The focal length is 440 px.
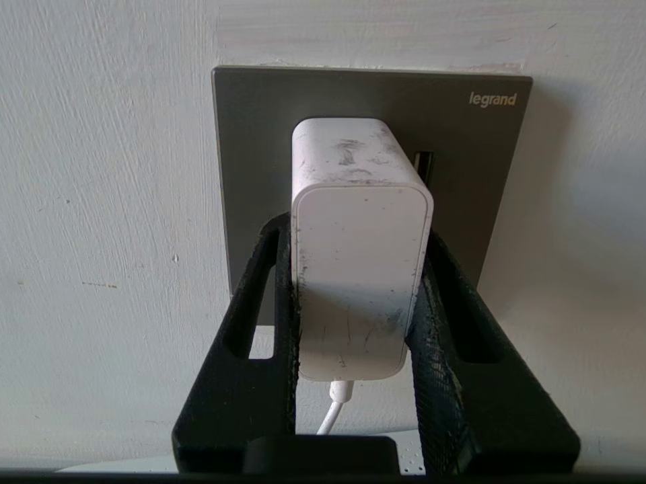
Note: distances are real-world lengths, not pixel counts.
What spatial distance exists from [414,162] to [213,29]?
71mm

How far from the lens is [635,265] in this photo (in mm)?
168

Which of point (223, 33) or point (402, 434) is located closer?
point (223, 33)

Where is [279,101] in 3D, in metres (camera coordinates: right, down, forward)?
(-0.013, -0.040, 0.125)

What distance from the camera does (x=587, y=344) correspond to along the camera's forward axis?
0.605 ft

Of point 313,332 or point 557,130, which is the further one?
point 557,130

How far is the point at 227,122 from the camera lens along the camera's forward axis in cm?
12.7

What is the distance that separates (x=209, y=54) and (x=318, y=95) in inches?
1.35

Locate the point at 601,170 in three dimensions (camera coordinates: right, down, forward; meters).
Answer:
(0.094, -0.024, 0.149)

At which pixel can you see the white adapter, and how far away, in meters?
(360, 269), 0.100 meters

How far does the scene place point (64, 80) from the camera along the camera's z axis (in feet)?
0.415

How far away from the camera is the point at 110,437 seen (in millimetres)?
198

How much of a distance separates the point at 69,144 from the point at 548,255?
0.560 feet

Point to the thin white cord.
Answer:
(330, 409)

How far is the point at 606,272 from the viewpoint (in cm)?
16.8

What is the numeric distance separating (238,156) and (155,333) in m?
0.085

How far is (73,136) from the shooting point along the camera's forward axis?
0.134 metres

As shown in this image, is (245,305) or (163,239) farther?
(163,239)

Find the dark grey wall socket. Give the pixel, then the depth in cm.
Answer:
[256,134], 12.9 cm

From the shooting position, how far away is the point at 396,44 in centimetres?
12.9
